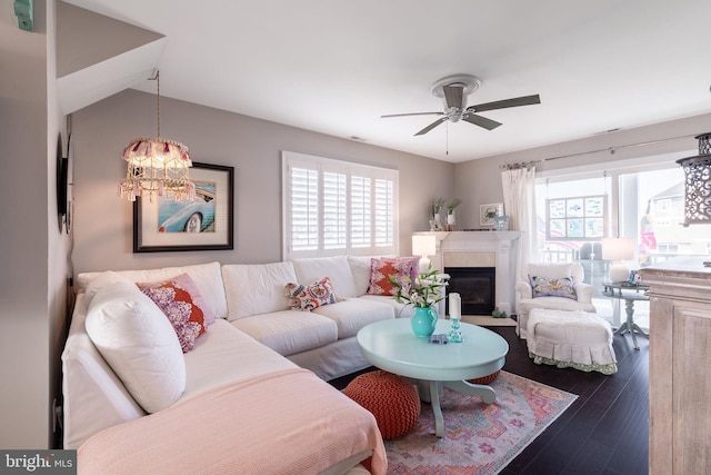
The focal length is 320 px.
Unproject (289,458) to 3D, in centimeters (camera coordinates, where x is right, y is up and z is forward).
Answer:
(-22, -75, 108)

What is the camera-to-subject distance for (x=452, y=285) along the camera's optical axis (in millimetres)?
5016

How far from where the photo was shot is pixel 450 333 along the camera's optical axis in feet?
8.02

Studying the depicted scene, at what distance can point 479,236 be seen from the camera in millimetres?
4910

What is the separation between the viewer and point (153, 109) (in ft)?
9.43

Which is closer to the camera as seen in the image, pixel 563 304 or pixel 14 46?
pixel 14 46

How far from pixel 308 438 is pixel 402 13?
2172 millimetres

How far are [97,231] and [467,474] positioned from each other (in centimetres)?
316

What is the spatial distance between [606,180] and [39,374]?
5.64 meters

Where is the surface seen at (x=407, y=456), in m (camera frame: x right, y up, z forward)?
(0.30, -1.28, 1.86)

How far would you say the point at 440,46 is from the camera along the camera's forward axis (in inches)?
84.7

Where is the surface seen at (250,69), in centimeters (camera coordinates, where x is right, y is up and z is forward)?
(-81, 130, 247)

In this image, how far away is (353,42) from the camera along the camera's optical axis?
6.93 feet

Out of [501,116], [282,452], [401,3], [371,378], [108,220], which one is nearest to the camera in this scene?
[282,452]

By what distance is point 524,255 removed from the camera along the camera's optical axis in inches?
188

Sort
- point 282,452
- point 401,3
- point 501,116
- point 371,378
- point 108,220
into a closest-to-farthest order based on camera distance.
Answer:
point 282,452
point 401,3
point 371,378
point 108,220
point 501,116

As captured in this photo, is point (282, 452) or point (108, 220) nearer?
point (282, 452)

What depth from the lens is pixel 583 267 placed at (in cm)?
445

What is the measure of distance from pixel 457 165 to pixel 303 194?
3263 mm

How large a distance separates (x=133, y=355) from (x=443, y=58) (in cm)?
254

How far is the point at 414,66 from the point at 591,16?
107cm

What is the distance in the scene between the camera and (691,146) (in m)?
3.53

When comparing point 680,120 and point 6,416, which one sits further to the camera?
point 680,120
